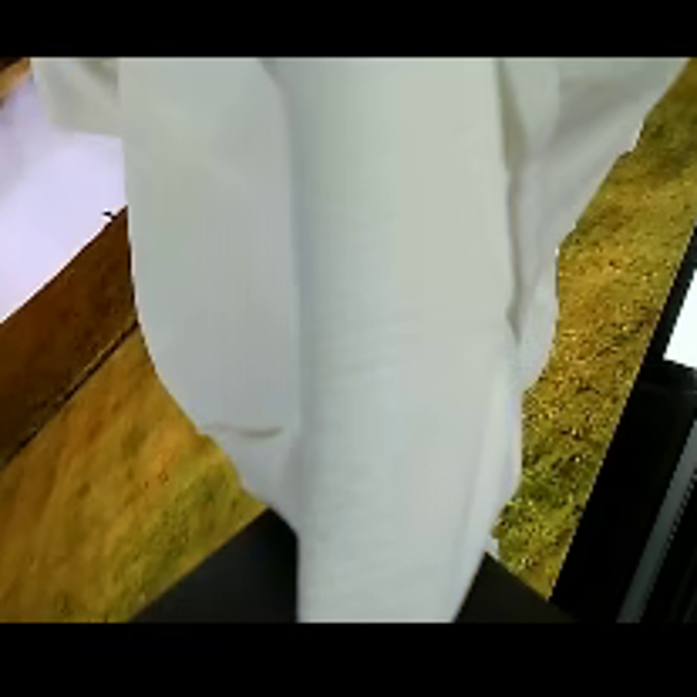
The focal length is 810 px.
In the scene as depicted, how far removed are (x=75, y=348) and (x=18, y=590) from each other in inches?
6.05

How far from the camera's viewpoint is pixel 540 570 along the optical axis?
1.567ft

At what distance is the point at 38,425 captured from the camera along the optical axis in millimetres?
498

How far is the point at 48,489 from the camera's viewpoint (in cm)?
49.6

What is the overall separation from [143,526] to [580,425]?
10.64 inches

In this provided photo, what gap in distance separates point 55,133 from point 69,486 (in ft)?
0.729

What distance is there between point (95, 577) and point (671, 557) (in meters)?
0.342

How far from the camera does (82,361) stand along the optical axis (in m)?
0.499

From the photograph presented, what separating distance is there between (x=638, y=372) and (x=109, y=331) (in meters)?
0.320

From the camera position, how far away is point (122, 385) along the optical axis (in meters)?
0.496

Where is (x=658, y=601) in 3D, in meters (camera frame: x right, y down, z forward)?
(0.178, 0.146, 0.470)

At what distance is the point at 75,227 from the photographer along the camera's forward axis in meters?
0.499

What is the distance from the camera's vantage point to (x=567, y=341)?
0.487 meters

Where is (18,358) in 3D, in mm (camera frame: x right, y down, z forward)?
(-205, 6, 496)

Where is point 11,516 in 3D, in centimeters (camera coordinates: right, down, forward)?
(-21.0, 10.5, 49.7)

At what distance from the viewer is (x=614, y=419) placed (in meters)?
0.481

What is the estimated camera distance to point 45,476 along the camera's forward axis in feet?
1.630

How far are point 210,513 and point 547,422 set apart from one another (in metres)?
0.209
